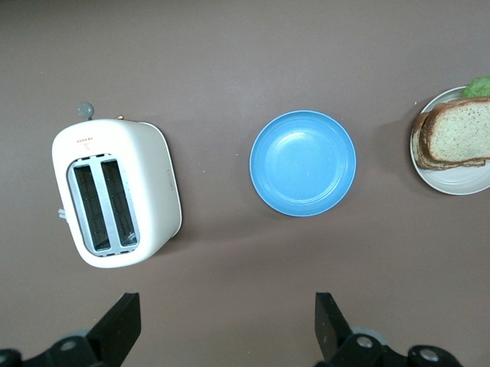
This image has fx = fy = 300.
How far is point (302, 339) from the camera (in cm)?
62.9
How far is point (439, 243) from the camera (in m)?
0.59
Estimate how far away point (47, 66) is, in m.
0.57
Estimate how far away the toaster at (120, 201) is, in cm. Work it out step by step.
Real size ≈ 21.5 cm
Opposite edges: (103, 119), (133, 263)
Size in pixels = √((133 - 103)² + (263 - 119)²) = 147 px
Distance = focal length · real size / size in pixels = 300 · 21.5 / 147 = 43.9 cm
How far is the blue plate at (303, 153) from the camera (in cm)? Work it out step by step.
Real size ≈ 19.9 cm
Opposite edges: (249, 163), (355, 163)
Size in pixels = 355 - 249 = 106 px
Distance = focal length · real size / size in pixels = 300 · 19.9 / 106 = 56.3 cm
